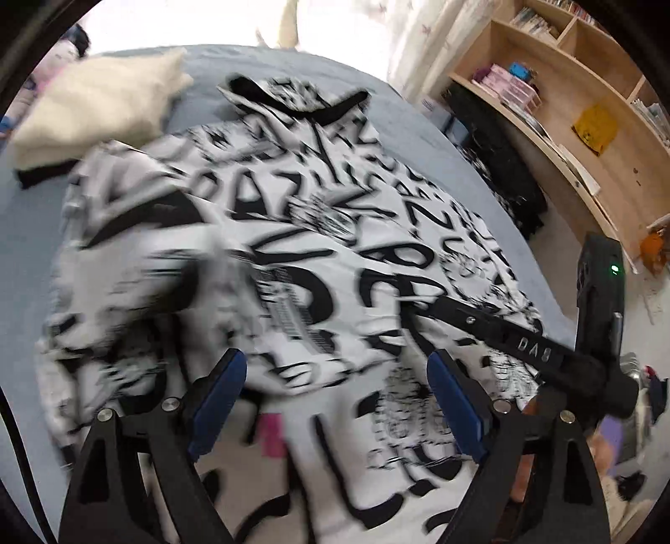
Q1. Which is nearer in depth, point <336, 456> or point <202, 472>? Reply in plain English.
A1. Of point <336, 456> and point <202, 472>, the one in front from the camera's view is point <202, 472>.

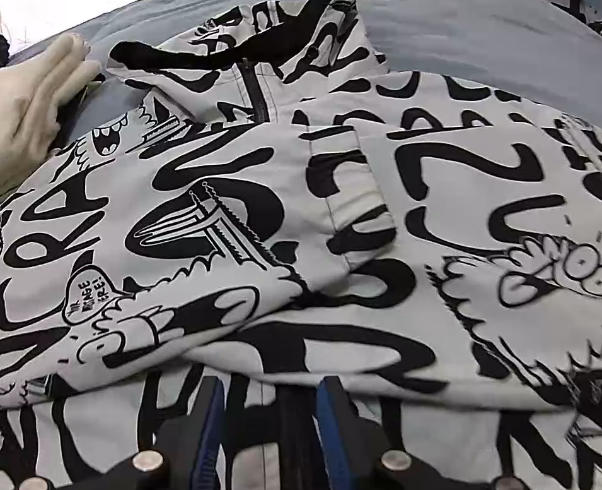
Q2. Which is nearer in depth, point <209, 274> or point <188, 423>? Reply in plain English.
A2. Of point <209, 274> and point <188, 423>, the one in front from the camera's view is point <188, 423>.

